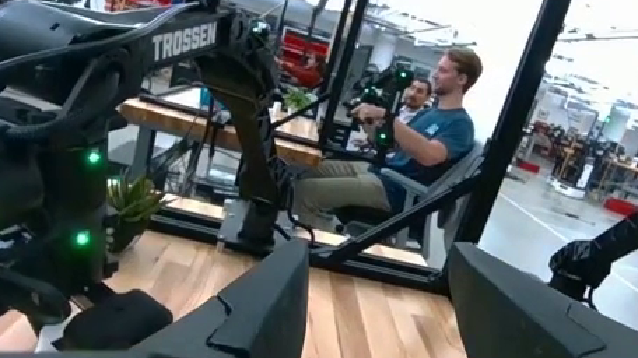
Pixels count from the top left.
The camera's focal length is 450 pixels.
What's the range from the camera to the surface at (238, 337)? 6.4 cm.
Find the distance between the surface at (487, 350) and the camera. Around 8.1 cm.
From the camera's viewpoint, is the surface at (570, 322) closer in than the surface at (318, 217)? Yes
